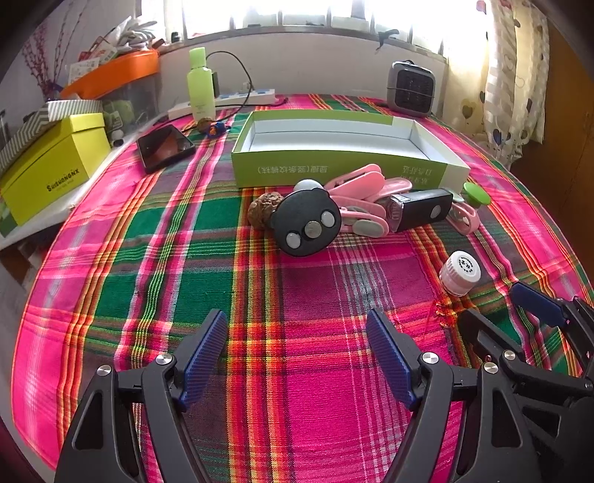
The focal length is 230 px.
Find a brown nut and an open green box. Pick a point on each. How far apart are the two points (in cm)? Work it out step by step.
Brown nut: at (259, 214), depth: about 15.1 cm
Open green box: at (345, 164), depth: about 18.2 cm
Difference in the image plane: about 8.3 cm
Depth difference = 18.2 - 15.1 = 3.1 cm
Distance = sqrt(difference in the image plane^2 + depth difference^2) = sqrt(8.3^2 + 3.1^2) = 8.9 cm
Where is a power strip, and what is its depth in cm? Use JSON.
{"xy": [229, 100], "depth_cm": 40.5}
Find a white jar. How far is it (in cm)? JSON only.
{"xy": [460, 271], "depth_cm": 11.8}
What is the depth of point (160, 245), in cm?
15.9
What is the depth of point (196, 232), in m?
0.166
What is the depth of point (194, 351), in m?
0.076
